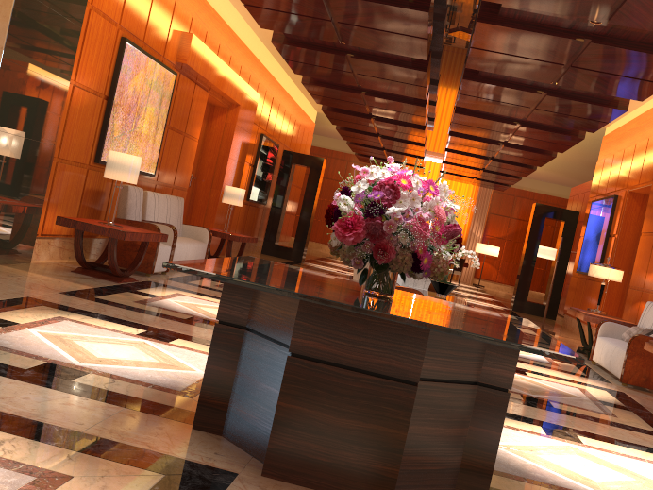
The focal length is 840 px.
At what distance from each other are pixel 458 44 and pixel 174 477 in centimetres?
1094

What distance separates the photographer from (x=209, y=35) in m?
12.5

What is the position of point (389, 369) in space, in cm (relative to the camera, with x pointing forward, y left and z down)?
(323, -24, 48)

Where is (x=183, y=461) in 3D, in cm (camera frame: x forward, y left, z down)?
(326, 56, 84)

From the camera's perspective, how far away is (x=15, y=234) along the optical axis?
7853 millimetres

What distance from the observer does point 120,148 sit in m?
9.93

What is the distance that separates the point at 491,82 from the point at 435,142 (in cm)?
1455

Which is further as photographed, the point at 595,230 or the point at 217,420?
the point at 595,230

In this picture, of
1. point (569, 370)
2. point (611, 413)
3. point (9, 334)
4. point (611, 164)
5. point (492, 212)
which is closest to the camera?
point (9, 334)

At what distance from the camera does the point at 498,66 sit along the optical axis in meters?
9.92

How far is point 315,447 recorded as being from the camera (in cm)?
327

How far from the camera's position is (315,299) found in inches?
123

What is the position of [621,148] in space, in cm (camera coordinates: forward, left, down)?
(1524, -537, -175)

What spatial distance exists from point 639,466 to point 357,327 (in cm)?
271

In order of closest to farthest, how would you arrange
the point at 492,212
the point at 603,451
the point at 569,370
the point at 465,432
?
the point at 465,432 → the point at 603,451 → the point at 569,370 → the point at 492,212

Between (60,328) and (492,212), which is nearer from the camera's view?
(60,328)

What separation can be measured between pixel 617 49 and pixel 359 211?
5450mm

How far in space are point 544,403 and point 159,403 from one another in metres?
3.66

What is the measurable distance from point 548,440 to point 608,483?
2.63 feet

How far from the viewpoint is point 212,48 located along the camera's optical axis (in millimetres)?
12873

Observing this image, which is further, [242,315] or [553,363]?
[553,363]

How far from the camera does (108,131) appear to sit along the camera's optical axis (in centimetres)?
949

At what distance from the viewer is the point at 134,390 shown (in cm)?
419
